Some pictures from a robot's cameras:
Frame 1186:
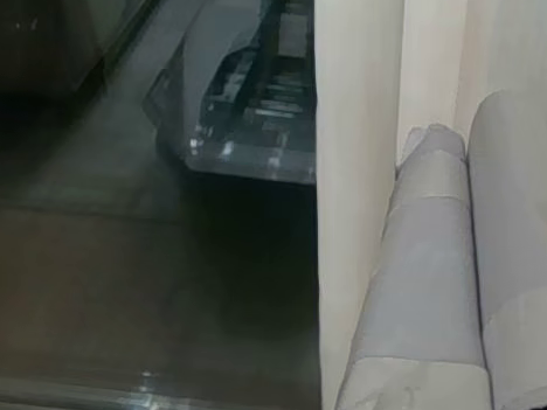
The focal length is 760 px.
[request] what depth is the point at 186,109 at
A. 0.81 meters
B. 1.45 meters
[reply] A
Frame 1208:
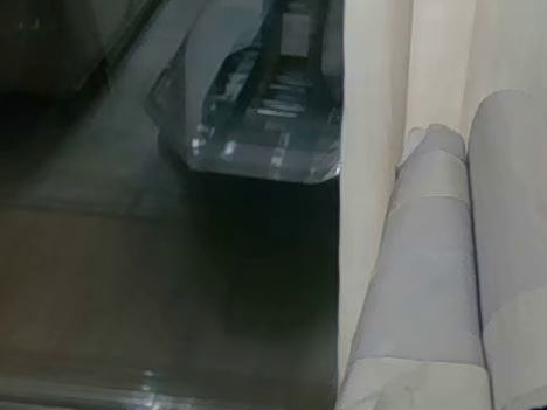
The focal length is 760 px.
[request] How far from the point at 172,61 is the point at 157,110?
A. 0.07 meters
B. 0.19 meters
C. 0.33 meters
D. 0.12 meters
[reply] A
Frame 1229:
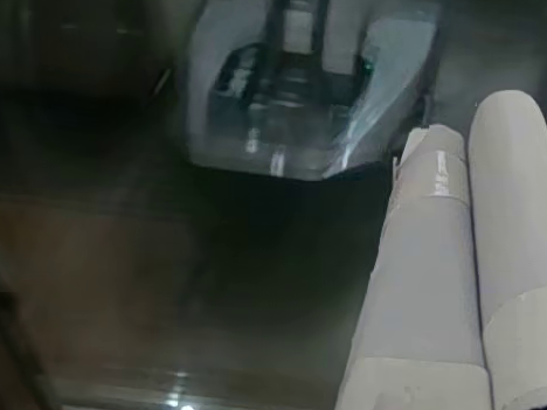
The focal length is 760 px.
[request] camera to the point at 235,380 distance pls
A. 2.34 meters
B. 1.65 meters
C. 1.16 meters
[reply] C
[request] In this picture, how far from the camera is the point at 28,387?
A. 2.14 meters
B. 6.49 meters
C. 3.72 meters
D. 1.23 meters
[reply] D
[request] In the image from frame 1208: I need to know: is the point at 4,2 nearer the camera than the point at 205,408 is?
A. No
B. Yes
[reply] B
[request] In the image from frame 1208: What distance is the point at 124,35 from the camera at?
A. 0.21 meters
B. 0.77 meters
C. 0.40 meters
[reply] B
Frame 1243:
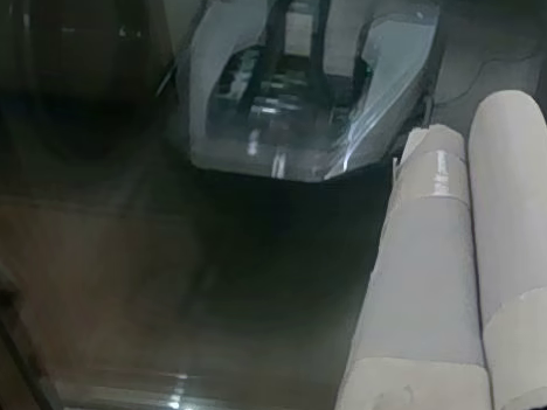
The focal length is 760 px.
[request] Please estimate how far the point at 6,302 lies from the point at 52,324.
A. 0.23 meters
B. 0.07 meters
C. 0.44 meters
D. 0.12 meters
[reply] B
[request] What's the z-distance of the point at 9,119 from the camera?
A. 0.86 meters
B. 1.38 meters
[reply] A
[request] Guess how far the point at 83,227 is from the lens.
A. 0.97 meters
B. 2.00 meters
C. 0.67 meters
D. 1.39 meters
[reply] A
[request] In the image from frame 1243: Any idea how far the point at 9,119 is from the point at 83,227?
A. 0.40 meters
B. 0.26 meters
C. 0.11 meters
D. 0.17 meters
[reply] D
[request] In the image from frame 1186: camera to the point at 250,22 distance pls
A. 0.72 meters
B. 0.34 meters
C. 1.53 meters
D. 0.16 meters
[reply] A
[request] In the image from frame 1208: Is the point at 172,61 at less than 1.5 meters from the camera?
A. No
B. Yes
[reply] B
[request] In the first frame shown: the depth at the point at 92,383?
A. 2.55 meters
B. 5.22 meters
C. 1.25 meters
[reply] C
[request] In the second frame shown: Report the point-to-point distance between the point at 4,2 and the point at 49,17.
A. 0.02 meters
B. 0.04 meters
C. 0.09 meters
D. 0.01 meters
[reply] B
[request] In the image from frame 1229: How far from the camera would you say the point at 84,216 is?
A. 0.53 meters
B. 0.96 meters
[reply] B
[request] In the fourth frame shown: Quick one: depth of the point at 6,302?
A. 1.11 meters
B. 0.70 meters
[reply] A
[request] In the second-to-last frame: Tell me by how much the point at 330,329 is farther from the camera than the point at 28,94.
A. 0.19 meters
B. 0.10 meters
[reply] A
